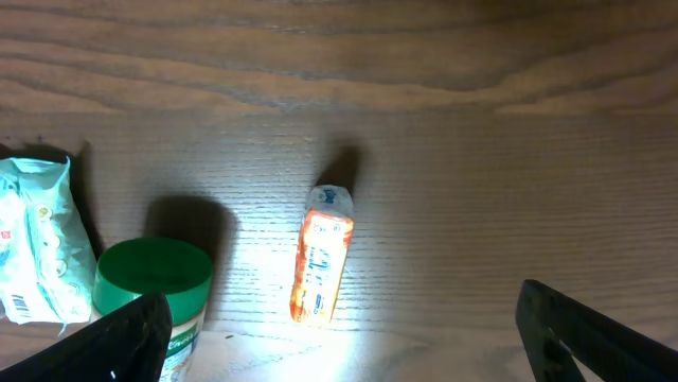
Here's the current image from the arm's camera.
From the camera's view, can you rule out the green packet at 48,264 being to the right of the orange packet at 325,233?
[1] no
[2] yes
2

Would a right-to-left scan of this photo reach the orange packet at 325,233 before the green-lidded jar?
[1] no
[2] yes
2

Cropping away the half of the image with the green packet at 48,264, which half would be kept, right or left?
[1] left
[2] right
2

